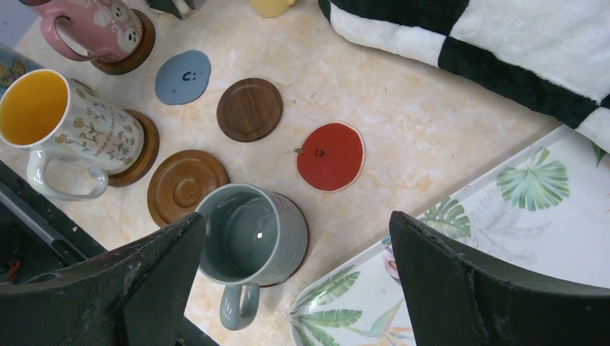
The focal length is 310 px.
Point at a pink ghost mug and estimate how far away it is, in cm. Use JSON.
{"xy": [100, 23], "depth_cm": 39.2}
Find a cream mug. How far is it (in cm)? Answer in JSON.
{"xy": [60, 124], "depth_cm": 30.1}
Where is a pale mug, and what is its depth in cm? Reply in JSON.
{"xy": [257, 237], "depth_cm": 36.5}
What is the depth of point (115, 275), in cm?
7.8
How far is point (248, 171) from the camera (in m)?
0.392
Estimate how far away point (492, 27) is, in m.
0.282
